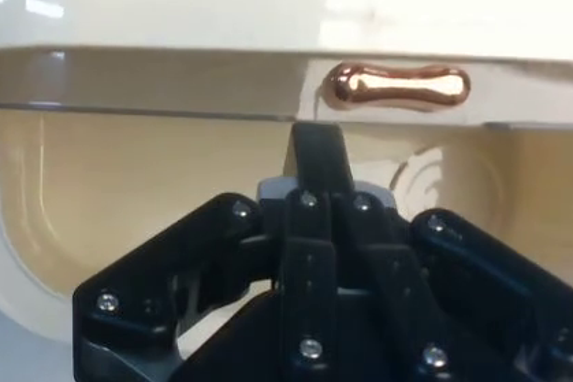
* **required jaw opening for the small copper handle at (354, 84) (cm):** 1.3
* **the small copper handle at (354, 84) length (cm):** 4.7
